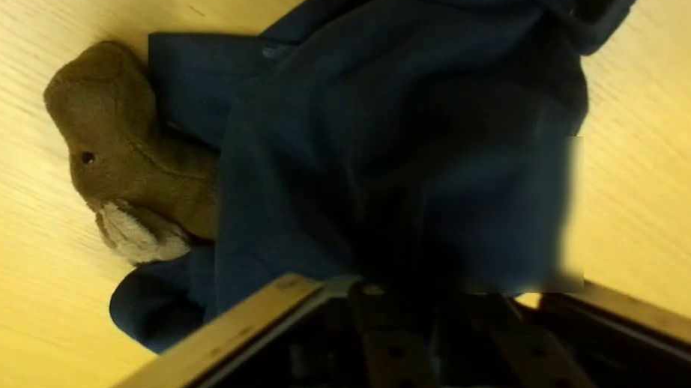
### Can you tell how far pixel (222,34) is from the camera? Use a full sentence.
Pixel (222,34) sits 256 mm from the camera.

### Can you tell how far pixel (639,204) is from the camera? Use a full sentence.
Pixel (639,204) sits 342 mm from the camera.

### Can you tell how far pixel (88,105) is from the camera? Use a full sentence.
Pixel (88,105) sits 226 mm from the camera.

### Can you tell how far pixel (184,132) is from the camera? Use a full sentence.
Pixel (184,132) sits 271 mm from the camera.

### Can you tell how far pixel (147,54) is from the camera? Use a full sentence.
Pixel (147,54) sits 257 mm from the camera.

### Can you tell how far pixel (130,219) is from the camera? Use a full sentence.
Pixel (130,219) sits 244 mm from the camera.

